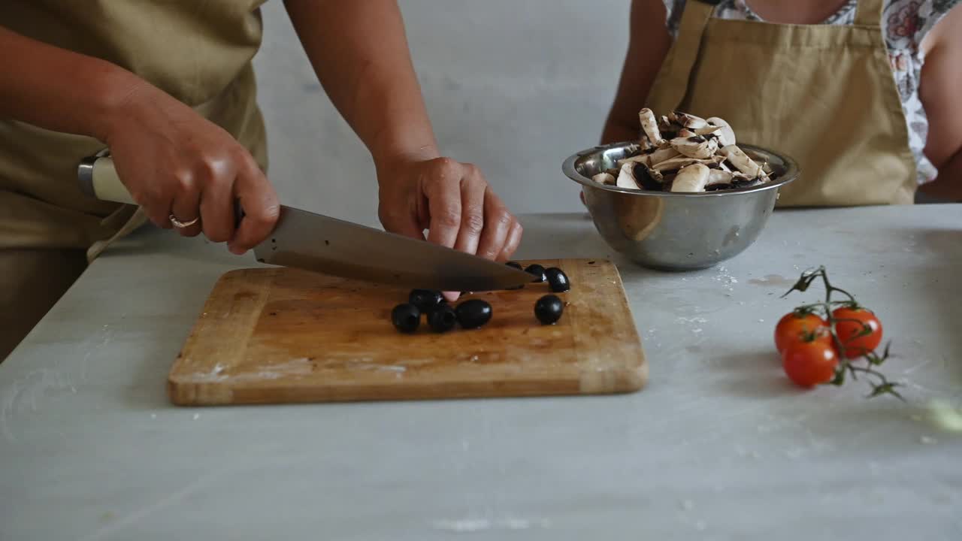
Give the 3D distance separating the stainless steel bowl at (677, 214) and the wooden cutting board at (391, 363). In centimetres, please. 25.7 centimetres
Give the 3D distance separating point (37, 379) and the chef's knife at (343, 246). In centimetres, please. 23.7 centimetres
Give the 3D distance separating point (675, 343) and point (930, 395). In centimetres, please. 17.2 centimetres
